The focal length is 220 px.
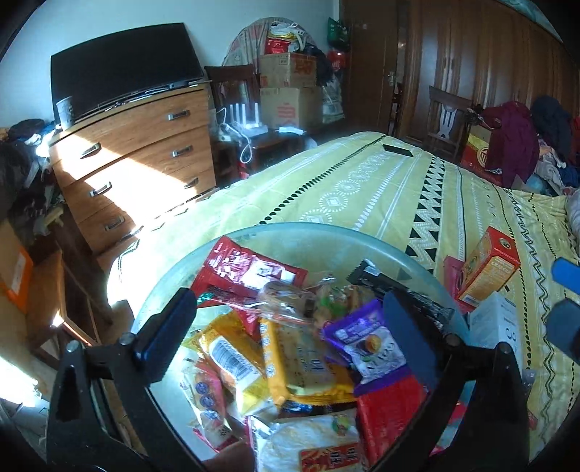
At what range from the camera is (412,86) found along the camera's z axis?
56.66 inches

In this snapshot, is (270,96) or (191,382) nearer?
(191,382)

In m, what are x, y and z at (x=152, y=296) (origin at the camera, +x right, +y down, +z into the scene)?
(-0.134, 0.065, 0.186)

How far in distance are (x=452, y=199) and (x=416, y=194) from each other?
181mm

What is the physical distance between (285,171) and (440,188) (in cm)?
58.3

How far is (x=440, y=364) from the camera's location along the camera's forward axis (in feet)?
0.17

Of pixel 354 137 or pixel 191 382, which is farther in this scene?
pixel 354 137

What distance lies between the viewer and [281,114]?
4.661 ft

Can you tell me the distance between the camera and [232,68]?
1.23m

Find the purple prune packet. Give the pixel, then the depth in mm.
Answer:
(365, 348), 151 mm

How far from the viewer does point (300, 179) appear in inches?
24.74

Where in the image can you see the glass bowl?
(307,236)

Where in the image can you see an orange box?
[489, 265]

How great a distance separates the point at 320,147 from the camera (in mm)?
850

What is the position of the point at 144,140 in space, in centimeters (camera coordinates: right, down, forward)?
(-59.6, -38.0, 74.3)

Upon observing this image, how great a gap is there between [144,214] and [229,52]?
4.118 ft

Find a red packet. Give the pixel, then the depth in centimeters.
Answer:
[247,269], 23.0 centimeters

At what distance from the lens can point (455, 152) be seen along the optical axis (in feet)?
4.46

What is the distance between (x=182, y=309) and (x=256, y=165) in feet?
4.23

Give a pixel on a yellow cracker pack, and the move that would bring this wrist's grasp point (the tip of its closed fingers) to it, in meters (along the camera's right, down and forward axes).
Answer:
(305, 366), offset (0.014, 0.066, 0.011)

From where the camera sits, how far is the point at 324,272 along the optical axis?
0.28 meters

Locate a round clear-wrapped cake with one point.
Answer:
(286,298)

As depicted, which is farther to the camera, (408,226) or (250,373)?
(408,226)
